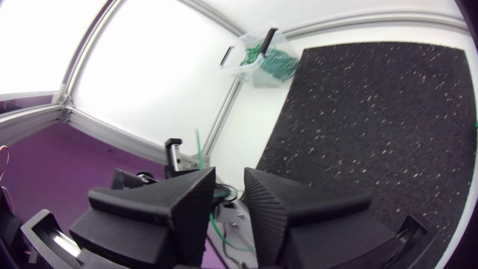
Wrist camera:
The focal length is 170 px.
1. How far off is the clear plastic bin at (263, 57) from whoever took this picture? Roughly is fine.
442 mm
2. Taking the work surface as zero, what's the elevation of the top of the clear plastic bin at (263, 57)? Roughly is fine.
179 mm
